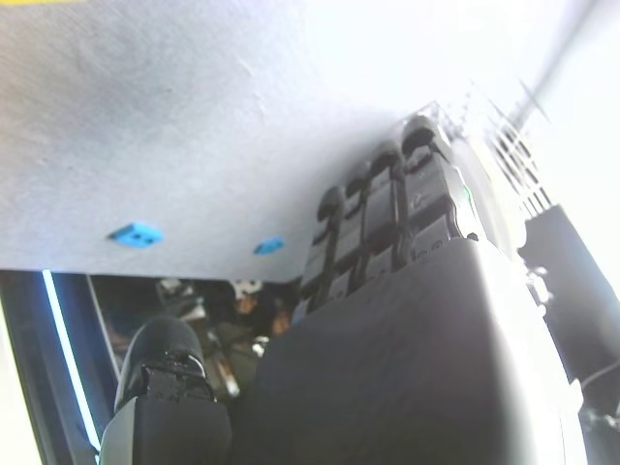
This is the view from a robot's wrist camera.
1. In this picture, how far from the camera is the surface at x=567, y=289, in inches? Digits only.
23.7
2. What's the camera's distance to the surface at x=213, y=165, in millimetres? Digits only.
277
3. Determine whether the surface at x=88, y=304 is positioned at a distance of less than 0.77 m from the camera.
Yes.
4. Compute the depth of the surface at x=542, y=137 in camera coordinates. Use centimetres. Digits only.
49.7
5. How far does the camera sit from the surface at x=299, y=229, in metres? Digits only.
0.539
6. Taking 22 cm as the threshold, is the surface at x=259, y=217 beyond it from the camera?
Yes.
